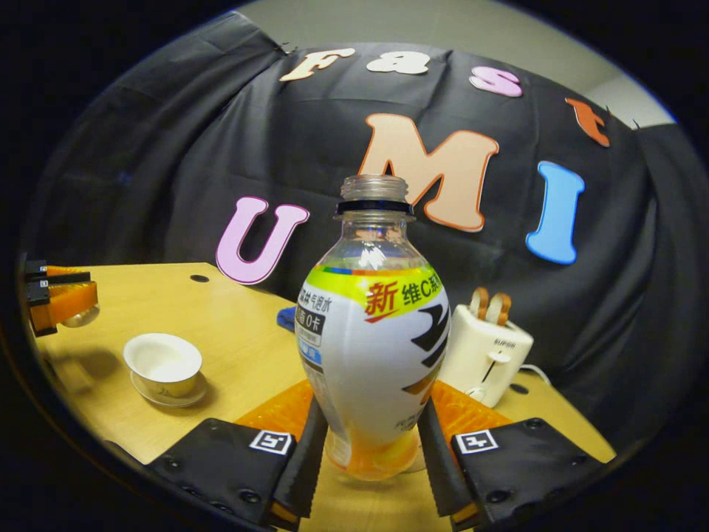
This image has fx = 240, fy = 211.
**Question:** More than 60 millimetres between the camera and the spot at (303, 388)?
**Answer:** Yes

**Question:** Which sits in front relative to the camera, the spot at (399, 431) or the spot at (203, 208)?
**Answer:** The spot at (399, 431)

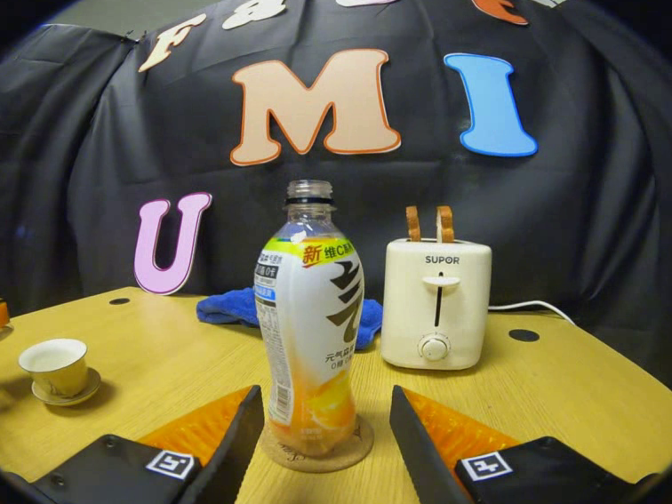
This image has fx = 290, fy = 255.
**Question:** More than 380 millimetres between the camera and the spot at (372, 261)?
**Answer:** Yes

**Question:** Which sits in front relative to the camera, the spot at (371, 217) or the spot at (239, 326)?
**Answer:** The spot at (239, 326)

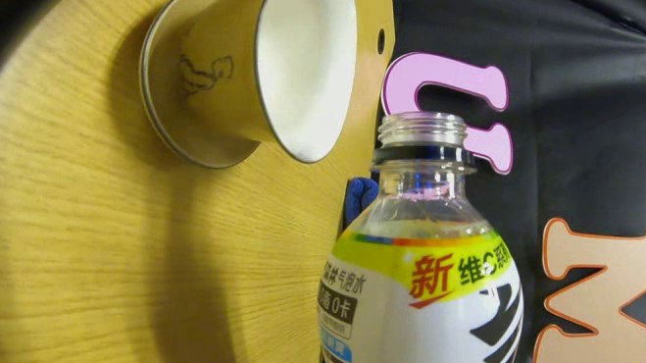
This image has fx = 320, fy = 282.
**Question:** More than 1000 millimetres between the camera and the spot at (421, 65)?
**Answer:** No

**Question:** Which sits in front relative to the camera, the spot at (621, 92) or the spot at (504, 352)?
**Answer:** The spot at (504, 352)

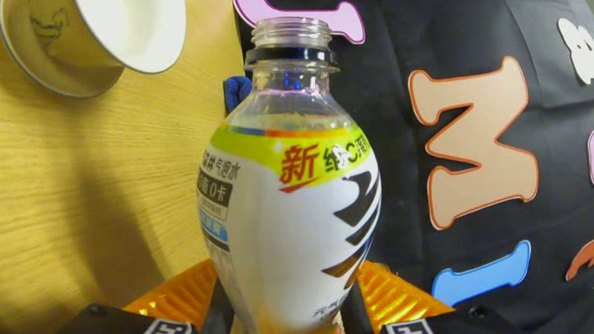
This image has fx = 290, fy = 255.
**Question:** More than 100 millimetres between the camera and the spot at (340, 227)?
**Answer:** No

